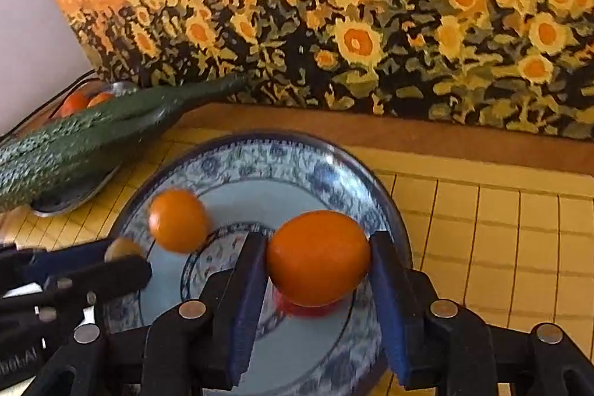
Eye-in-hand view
The orange near [318, 258] is roughly 32 mm across.
The long green bumpy gourd near [49, 164] is at a depth of 203 mm.
Looking at the blue patterned plate near [311, 369] and the orange near [318, 258], what sits nearer the lens is the orange.
